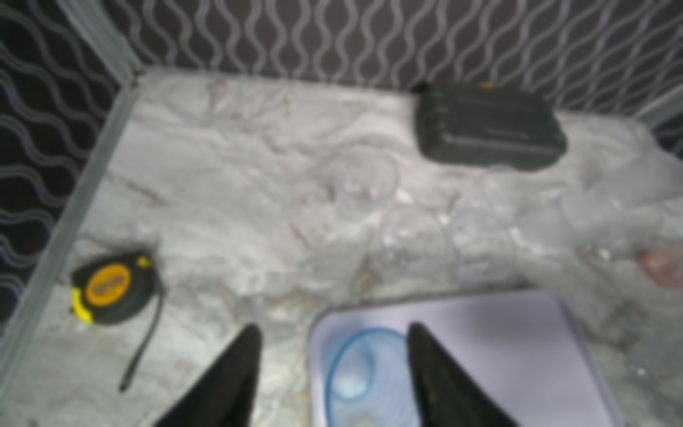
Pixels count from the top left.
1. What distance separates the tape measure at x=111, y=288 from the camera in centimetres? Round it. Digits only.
26
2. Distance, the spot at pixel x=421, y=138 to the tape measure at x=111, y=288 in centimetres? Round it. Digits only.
48
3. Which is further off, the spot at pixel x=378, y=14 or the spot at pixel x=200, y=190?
spot at pixel x=378, y=14
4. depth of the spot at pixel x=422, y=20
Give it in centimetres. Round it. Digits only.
43
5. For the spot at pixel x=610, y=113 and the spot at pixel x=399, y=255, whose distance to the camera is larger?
spot at pixel x=610, y=113
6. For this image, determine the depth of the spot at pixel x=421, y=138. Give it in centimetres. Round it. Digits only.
44
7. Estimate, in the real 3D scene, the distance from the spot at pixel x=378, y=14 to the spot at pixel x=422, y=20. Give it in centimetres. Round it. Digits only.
8
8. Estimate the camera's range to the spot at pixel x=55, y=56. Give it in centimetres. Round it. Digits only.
35
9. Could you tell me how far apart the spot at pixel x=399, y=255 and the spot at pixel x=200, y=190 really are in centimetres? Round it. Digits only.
31
